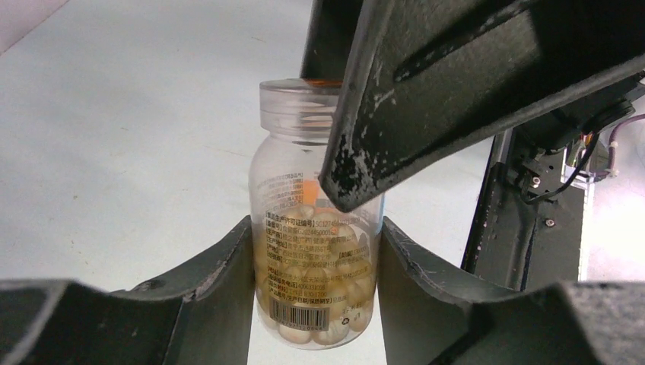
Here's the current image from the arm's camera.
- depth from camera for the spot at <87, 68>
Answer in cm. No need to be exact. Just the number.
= 48
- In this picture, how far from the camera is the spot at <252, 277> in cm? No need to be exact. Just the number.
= 12
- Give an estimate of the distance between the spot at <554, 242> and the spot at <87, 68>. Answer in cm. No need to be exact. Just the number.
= 68
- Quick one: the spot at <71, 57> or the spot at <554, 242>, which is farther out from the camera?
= spot at <71, 57>
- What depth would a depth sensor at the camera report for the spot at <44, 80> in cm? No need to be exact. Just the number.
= 47
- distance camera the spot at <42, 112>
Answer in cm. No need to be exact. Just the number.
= 44
